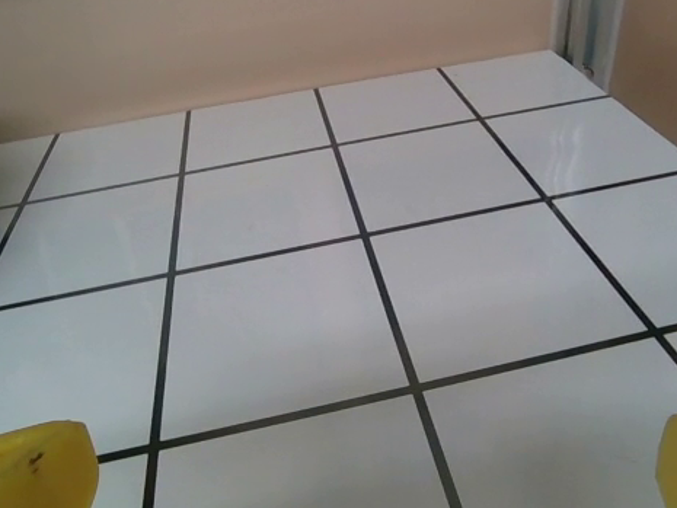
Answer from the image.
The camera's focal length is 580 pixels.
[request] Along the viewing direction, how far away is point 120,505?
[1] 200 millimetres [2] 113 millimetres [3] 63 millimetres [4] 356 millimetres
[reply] 1
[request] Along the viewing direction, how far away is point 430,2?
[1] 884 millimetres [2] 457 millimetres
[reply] 2
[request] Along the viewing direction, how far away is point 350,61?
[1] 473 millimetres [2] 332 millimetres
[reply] 1
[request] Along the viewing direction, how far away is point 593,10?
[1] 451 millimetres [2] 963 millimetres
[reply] 1
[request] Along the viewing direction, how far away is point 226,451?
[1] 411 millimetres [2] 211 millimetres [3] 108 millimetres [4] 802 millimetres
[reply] 2
